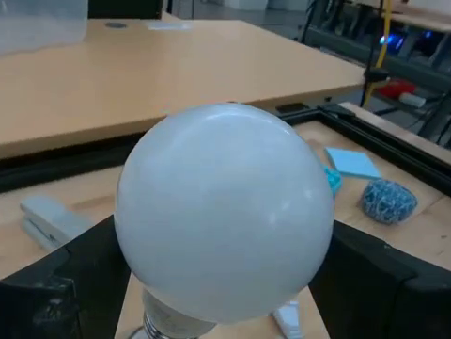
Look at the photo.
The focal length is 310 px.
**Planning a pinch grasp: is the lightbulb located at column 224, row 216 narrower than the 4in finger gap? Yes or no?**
Yes.

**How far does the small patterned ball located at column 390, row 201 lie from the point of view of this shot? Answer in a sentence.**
The small patterned ball located at column 390, row 201 sits about 15.4in away.

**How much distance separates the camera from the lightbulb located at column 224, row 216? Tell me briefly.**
About 2.7in.

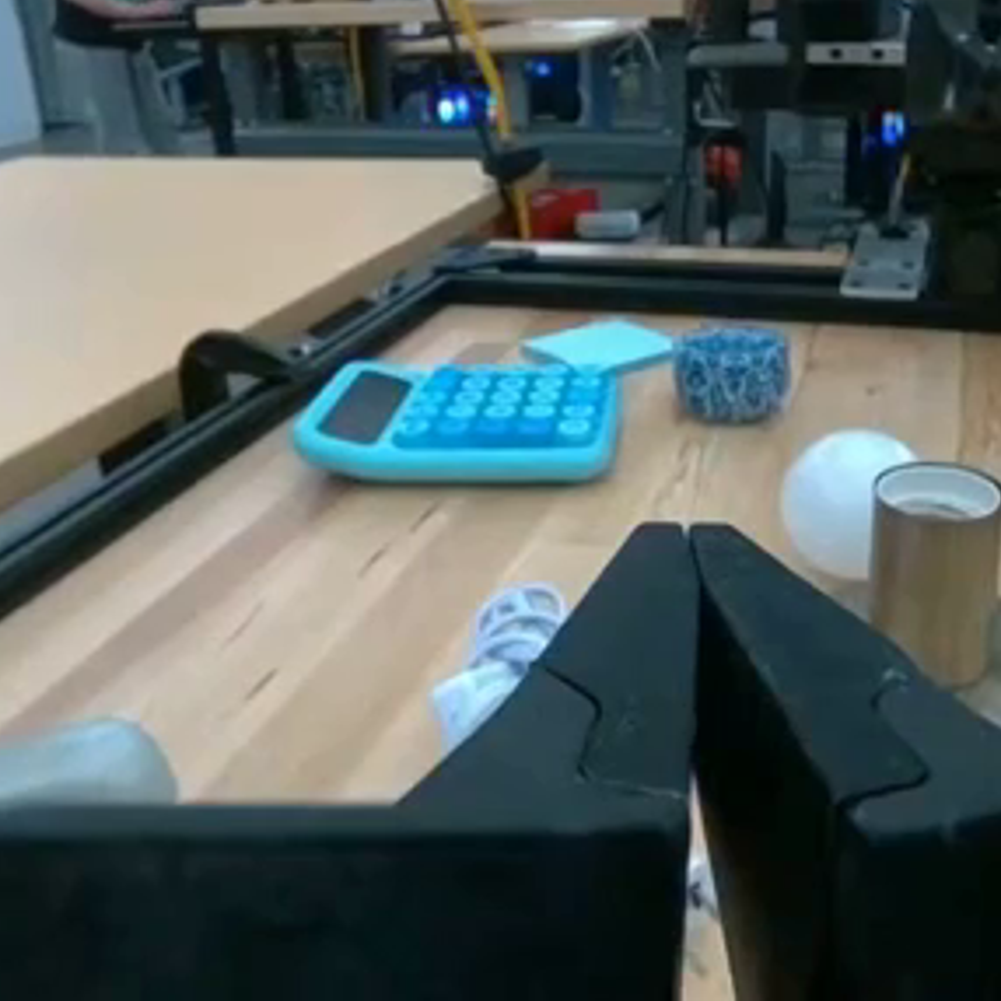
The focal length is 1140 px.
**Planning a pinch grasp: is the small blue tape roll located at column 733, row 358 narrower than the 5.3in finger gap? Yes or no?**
Yes.

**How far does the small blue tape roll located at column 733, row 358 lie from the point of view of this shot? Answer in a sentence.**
The small blue tape roll located at column 733, row 358 sits about 22.7in away.

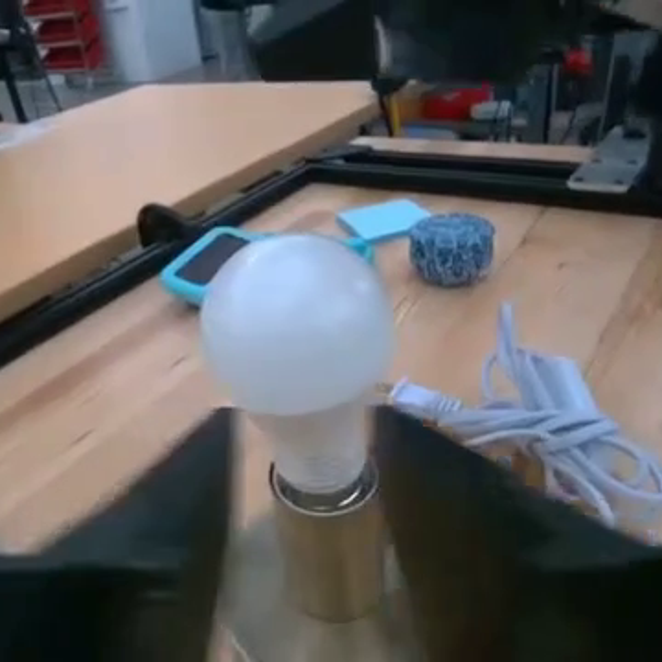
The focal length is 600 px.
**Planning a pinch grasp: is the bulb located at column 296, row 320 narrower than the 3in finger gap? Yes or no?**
Yes.

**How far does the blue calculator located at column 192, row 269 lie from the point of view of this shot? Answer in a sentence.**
The blue calculator located at column 192, row 269 sits about 19.4in away.

